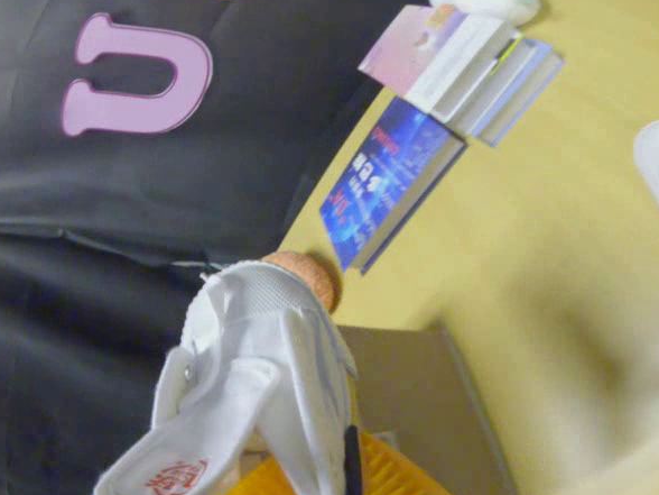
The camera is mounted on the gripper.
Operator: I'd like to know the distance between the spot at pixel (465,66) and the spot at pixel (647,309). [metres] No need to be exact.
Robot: 0.33 m
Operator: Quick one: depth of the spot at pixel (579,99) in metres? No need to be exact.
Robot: 0.31 m
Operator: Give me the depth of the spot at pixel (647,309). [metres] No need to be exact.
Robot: 0.22 m
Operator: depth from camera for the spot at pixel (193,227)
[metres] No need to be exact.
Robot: 0.96 m
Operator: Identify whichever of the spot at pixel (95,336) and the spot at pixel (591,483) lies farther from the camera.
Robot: the spot at pixel (95,336)
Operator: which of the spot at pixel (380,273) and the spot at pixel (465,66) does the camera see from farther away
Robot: the spot at pixel (380,273)
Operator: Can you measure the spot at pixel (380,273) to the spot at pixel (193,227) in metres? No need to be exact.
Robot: 0.62 m
